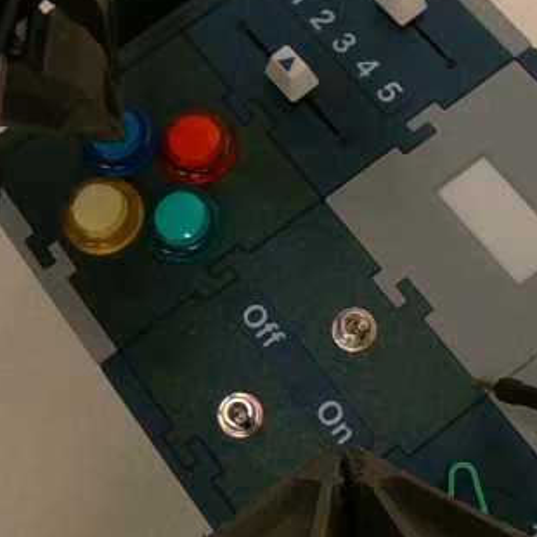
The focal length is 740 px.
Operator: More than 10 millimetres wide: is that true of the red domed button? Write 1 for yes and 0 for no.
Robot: 1
